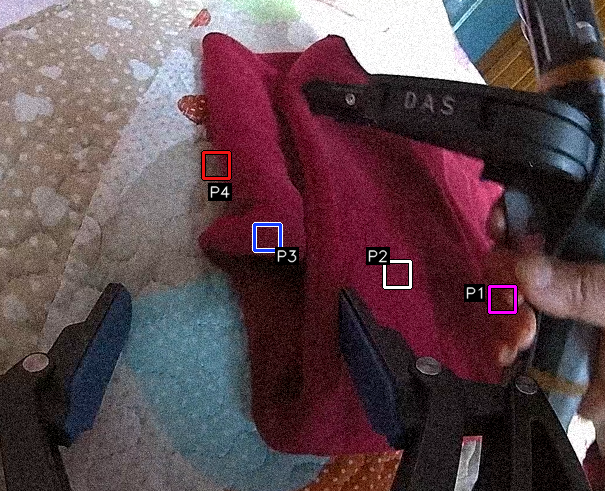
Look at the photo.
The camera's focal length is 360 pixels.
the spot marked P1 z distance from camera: 13.8 cm.
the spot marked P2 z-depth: 15.7 cm.
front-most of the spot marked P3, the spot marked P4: The spot marked P3.
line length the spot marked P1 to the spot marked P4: 14.2 cm.
